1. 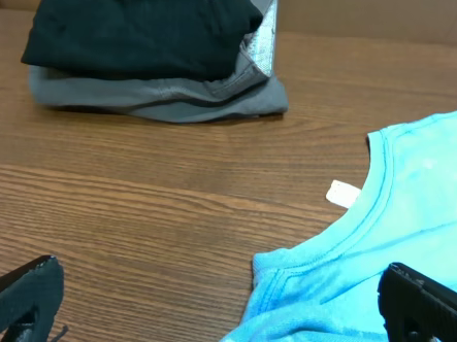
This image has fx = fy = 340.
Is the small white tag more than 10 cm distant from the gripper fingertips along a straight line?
Yes.
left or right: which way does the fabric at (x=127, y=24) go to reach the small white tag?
right
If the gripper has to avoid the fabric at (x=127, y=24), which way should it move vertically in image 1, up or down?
down
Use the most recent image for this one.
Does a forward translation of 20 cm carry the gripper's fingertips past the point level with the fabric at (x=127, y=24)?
No.
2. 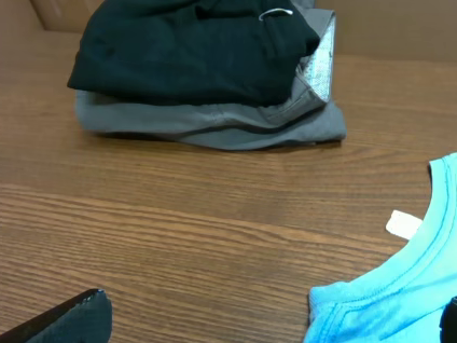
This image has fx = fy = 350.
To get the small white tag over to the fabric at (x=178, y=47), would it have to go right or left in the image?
left
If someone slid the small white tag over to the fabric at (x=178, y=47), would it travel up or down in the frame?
up
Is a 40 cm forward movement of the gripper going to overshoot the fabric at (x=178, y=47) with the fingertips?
Yes.
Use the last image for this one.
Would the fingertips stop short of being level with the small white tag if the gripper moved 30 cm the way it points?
No.
